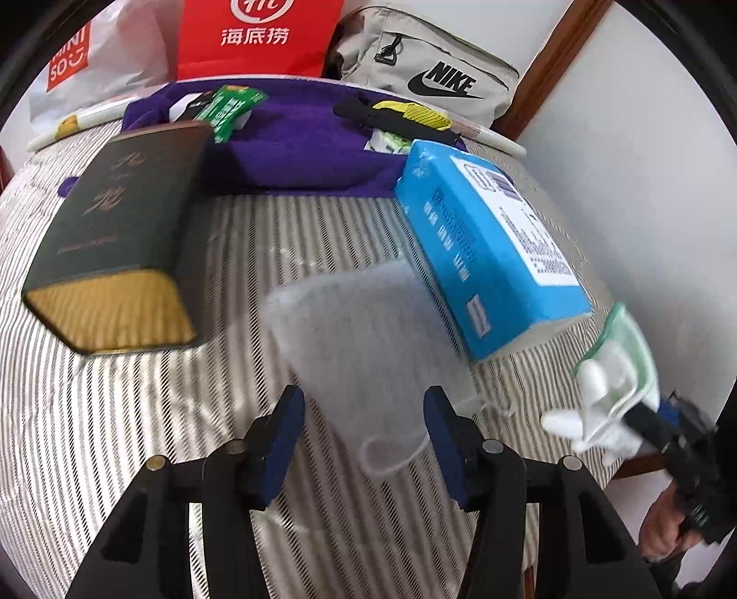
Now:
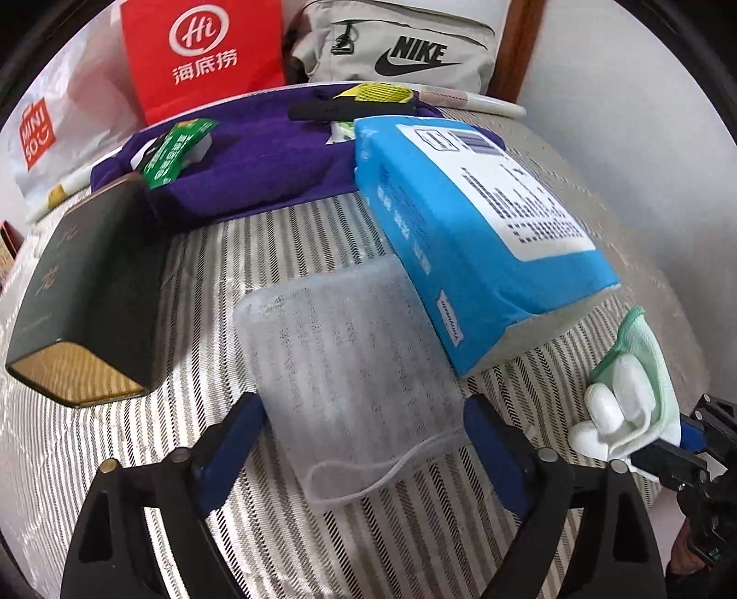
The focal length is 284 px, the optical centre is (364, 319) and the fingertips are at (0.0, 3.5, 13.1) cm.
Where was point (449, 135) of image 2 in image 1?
[487, 175]
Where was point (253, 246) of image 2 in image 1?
[305, 225]
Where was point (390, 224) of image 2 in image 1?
[430, 234]
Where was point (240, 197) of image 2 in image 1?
[297, 176]
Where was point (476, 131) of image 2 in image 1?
[502, 174]
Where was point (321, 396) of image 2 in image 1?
[366, 374]
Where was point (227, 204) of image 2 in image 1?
[282, 180]
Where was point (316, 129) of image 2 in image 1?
[355, 130]
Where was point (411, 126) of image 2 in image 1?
[460, 160]
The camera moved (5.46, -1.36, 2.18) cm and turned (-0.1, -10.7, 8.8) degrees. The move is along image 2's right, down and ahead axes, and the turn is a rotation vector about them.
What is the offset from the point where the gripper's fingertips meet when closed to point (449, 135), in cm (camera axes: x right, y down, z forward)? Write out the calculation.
In image 1: (487, 175)
Lens distortion: too large to triangulate
Estimated depth ≈ 13.7 cm
Right of the camera ≈ 5.0 cm
Down from the camera ≈ -10.9 cm
From the fingertips = (right, down, depth) − fingertips = (5.0, -10.9, 13.7) − (0.0, 3.5, 13.1) = (5.0, -14.4, 0.6) cm
Would the fingertips close on that exact spot? no
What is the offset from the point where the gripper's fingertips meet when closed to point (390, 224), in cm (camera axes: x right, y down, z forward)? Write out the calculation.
In image 1: (430, 234)
Lens distortion: small
Corrected for the turn = (430, 234) rotated by (0.1, 10.7, -8.8) degrees = (474, 215)
Shift in x = 474 − 390 = 84 px
Pixels from centre = 474 − 364 = 110 px
Depth = (focal length × move right − pixels from centre × move ahead) ÷ shift = (284 × 5.46 − 110 × 2.18) ÷ 84 = (1550.64 − 239.8) ÷ 84 = 1310.84 ÷ 84 = 15.6 cm
Right of the camera ≈ 1.5 cm
Down from the camera ≈ -5.5 cm
From the fingertips = (right, down, depth) − fingertips = (1.5, -5.5, 15.6) − (0.0, 3.5, 13.1) = (1.5, -9.0, 2.5) cm
Would the fingertips close on that exact spot? no
